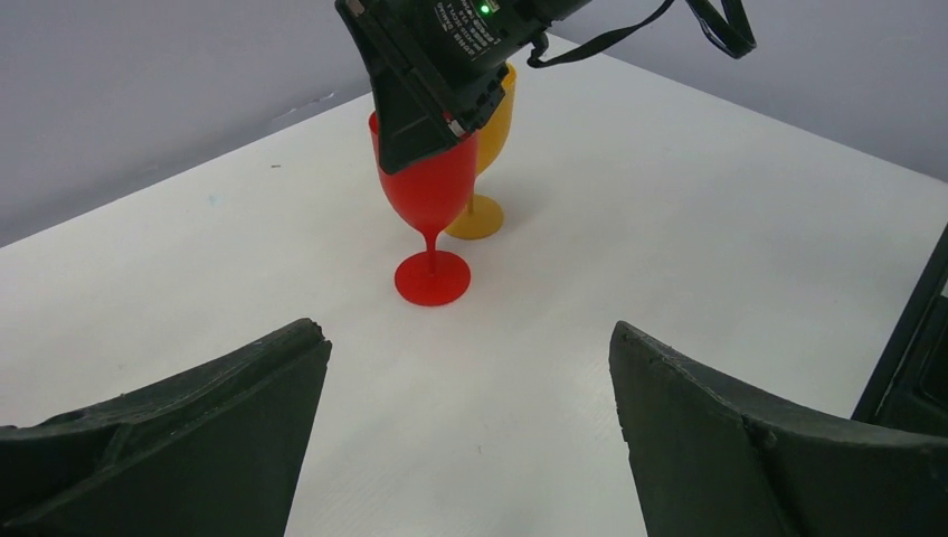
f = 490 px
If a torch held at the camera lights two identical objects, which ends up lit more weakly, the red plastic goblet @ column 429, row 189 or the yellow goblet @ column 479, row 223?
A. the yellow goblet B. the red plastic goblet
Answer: A. the yellow goblet
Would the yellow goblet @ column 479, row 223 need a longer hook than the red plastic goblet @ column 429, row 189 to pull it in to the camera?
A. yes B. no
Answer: A. yes
